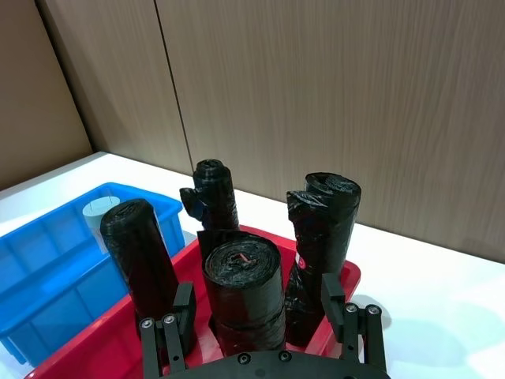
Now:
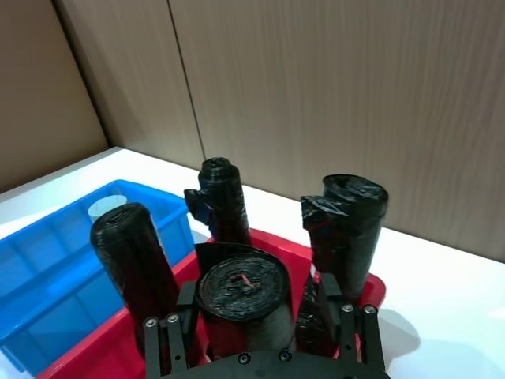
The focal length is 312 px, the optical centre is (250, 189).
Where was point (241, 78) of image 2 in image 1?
[227, 86]
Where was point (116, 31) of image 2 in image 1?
[104, 38]
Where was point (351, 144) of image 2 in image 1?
[329, 147]
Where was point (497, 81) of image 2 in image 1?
[451, 94]
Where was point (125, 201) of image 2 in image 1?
[119, 201]
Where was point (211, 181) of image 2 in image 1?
[205, 180]
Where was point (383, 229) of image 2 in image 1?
[357, 223]
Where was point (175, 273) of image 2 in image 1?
[173, 264]
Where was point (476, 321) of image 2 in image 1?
[438, 302]
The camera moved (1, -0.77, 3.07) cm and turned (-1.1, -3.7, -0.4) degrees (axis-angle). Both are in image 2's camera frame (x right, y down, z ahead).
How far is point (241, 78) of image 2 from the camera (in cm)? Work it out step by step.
Match in image 1: (227, 86)
Lens distortion: small
Without the rotation = (227, 86) rotated by (1.1, 3.7, 0.4) degrees = (248, 80)
Parallax in x = 248 - 241 = 7 px, too small to triangulate
Estimated depth ≈ 46.4 cm
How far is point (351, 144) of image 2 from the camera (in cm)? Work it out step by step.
Match in image 1: (329, 147)
Lens distortion: small
Without the rotation = (329, 147) rotated by (1.1, 3.7, 0.4) degrees = (351, 141)
Parallax in y = 141 - 144 = -3 px, too small to triangulate
Estimated depth ≈ 39.7 cm
